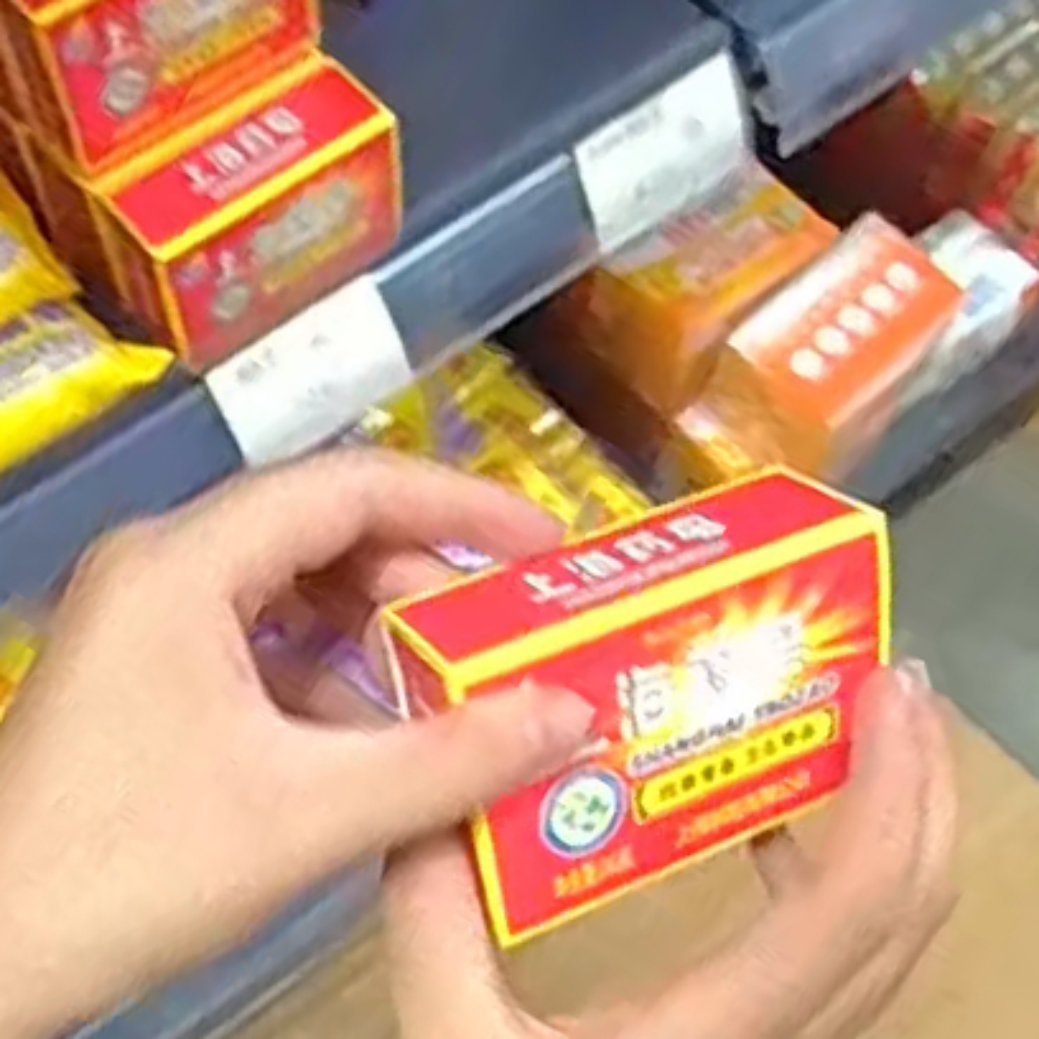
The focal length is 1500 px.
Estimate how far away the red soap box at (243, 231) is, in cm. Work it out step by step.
Edges: (111, 297), (399, 127)
Real size ≈ 10.8 cm
Size in the image = √((399 − 111)² + (297 − 127)²) = 334 px
Depth = focal length × real size / size in the image = 1500 × 10.8 / 334 = 48.5 cm
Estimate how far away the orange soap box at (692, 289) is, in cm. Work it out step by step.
Edges: (786, 185), (607, 367)
Real size ≈ 13.1 cm
Size in the image = √((786 − 607)² + (367 − 185)²) = 255 px
Depth = focal length × real size / size in the image = 1500 × 13.1 / 255 = 77.1 cm
